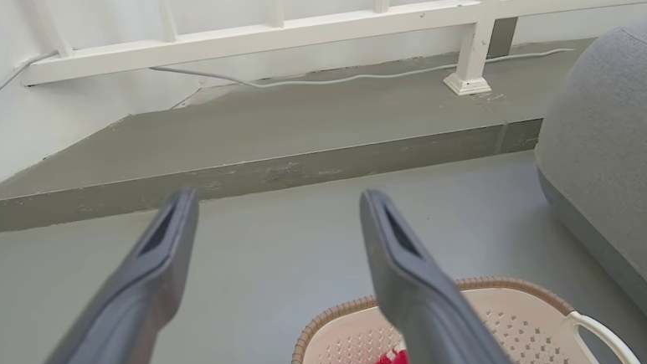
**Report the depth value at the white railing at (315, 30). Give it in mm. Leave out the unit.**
721

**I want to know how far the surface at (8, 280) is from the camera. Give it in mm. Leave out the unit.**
592

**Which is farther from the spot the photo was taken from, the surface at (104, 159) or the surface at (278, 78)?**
surface at (278, 78)

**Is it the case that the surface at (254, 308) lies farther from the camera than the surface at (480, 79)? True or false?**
False.

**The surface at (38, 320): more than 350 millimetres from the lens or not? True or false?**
True.

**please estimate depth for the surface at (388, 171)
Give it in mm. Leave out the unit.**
792

